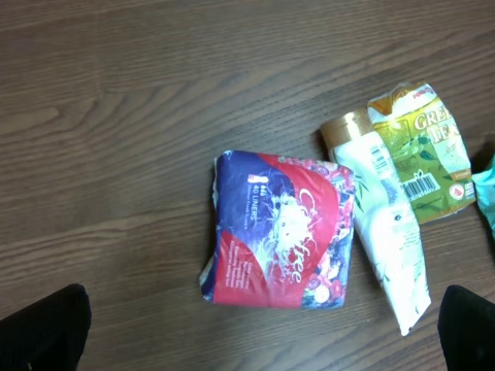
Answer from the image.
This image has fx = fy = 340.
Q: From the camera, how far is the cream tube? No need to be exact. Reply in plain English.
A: Depth: 31 centimeters.
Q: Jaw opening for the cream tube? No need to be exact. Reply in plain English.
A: Approximately 5 centimeters.
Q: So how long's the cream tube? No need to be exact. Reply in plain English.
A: Approximately 21 centimeters.
